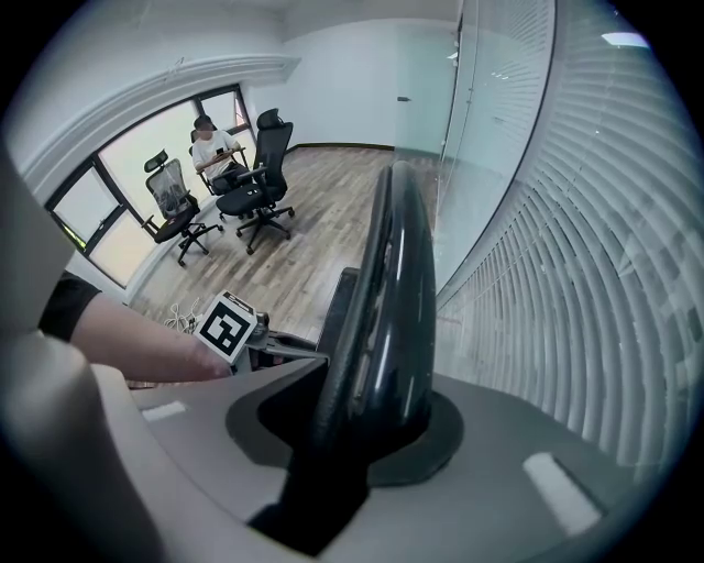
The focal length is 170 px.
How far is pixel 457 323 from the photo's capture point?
0.58 metres

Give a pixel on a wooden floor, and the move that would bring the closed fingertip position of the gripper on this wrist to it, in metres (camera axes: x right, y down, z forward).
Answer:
(314, 225), offset (-0.349, -0.587, 1.491)

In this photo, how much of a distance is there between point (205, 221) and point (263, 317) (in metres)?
2.82

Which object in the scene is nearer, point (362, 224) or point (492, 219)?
point (492, 219)

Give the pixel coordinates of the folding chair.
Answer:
(402, 286)

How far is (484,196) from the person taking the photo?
464 mm

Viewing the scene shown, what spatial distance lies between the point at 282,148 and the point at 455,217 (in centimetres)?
146.5

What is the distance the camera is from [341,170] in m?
2.33

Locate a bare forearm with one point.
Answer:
(131, 346)

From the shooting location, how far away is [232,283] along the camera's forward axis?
1.28 metres

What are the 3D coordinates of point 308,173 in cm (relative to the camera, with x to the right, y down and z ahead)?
(-66.8, -172.7, 239.1)

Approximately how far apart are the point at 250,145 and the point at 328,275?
3671 millimetres

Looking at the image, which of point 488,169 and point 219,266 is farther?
point 219,266

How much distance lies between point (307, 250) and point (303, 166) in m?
2.19

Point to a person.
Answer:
[208, 141]

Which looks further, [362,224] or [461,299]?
[362,224]

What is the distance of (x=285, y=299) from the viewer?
1163mm

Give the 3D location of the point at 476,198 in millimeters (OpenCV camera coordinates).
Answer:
(521, -331, 542)

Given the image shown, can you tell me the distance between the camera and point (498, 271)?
35.5cm

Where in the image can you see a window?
(120, 188)

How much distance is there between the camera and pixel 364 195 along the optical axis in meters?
1.86

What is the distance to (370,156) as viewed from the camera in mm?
2661
